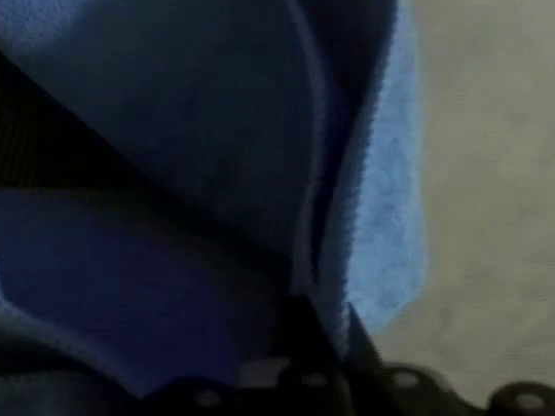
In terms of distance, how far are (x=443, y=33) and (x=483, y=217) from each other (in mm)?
81

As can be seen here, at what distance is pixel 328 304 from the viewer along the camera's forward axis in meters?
0.157

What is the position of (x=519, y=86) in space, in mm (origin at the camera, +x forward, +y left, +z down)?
(287, -85, -43)

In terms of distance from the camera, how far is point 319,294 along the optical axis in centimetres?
16.2

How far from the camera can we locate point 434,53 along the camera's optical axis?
271 mm

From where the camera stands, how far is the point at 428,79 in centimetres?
27.6

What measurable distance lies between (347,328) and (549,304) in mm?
228

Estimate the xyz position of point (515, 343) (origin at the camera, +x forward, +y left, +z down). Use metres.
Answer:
(0.358, -0.108, 0.063)

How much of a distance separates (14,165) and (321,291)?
0.138 m

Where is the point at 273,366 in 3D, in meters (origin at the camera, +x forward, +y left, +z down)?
(0.137, 0.001, 0.029)

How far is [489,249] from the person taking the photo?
12.72 inches

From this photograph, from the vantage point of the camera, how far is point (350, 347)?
0.144 metres

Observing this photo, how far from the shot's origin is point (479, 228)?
31.6 centimetres

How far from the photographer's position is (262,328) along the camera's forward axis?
17.8cm

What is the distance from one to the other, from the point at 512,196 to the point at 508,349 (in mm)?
86

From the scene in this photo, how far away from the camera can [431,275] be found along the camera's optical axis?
323 millimetres

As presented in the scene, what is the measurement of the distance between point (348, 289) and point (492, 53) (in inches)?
5.53
